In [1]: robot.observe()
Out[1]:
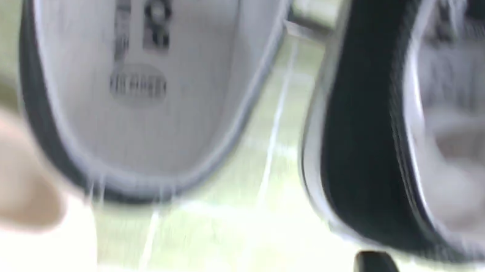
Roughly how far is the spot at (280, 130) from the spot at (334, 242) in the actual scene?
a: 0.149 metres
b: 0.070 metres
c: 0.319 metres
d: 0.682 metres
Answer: b
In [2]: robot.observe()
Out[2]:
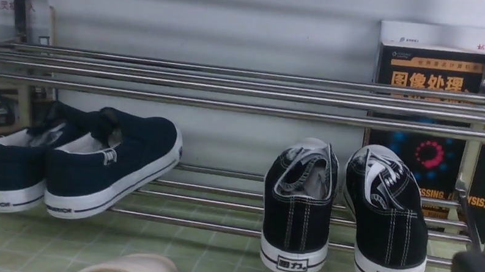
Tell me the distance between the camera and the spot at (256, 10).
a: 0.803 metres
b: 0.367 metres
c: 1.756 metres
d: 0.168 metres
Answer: a
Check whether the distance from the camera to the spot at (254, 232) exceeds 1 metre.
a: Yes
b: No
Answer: b
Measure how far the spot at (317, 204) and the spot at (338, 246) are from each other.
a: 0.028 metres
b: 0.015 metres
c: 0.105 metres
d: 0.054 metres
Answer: c
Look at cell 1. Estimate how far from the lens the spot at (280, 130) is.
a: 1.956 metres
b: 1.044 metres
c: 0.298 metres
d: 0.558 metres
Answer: c
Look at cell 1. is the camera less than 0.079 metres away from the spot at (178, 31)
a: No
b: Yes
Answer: a
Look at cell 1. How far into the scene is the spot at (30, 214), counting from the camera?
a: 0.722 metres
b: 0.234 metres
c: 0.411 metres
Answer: b
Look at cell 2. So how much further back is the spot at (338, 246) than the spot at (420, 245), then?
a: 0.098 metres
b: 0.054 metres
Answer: a
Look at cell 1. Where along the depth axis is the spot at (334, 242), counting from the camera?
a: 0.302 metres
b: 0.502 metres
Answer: a
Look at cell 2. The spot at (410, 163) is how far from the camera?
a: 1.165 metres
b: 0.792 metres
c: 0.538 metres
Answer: b
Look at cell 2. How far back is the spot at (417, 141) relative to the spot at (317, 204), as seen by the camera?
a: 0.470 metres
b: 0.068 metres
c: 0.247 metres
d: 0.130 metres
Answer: c
